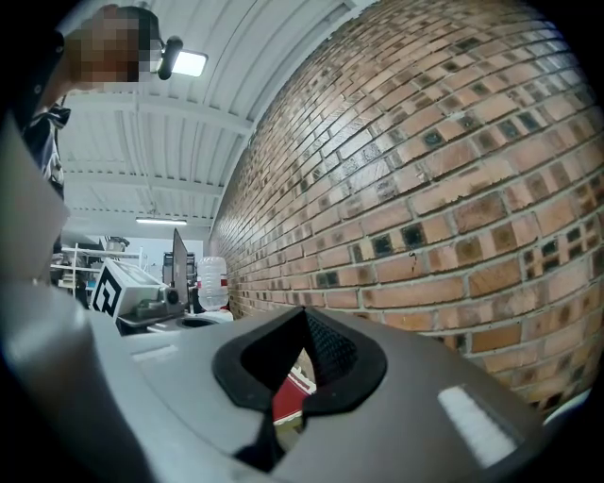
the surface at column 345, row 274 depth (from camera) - 15.0 inches
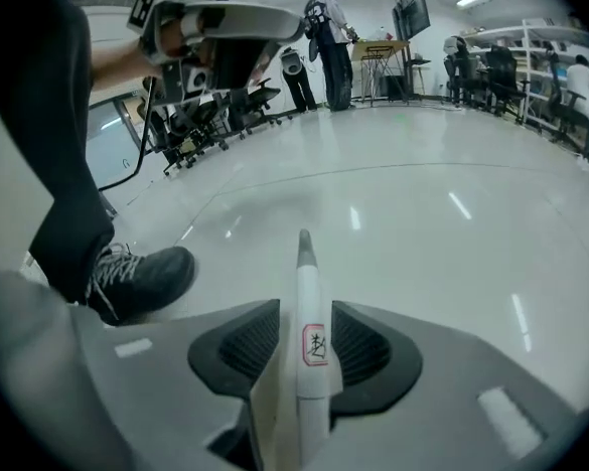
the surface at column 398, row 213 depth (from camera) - 6.9 inches
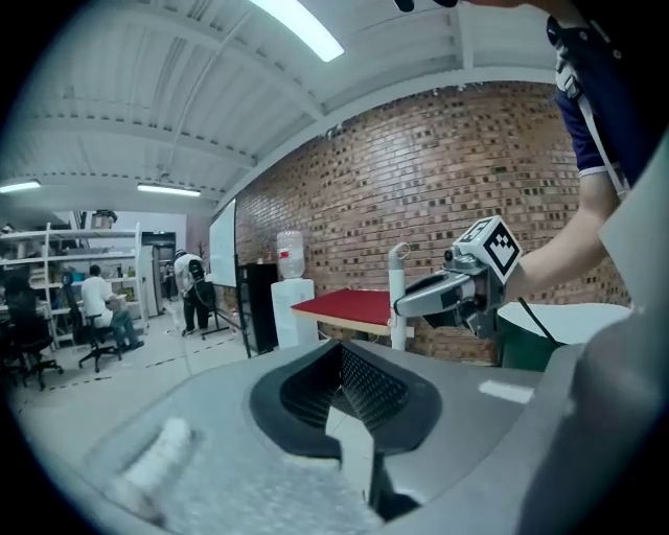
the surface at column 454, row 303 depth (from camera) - 6.6 inches
